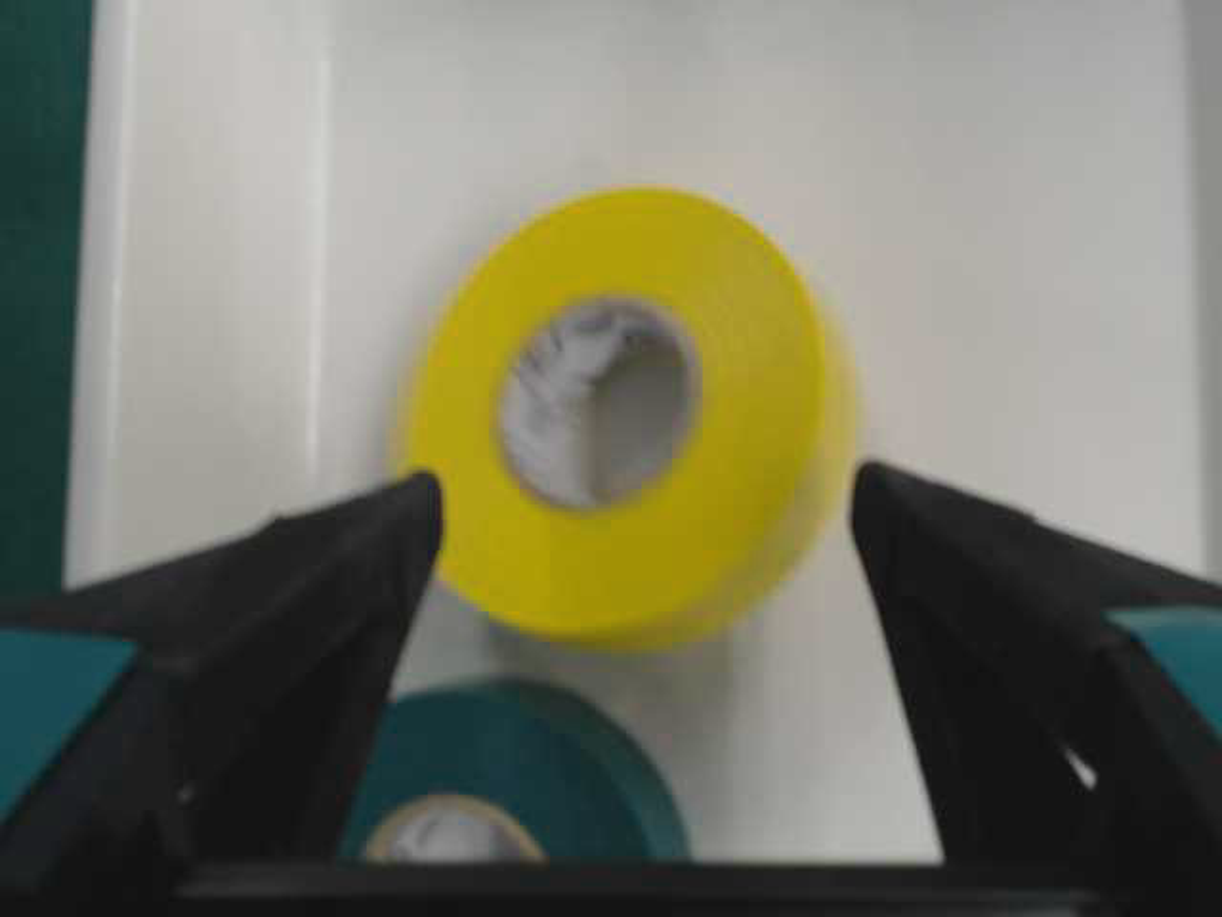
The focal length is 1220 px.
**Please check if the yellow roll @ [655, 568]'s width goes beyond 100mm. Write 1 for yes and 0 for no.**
0

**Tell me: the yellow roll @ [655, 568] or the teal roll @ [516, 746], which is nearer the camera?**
the yellow roll

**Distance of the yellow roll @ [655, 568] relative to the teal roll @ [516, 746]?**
0.045m

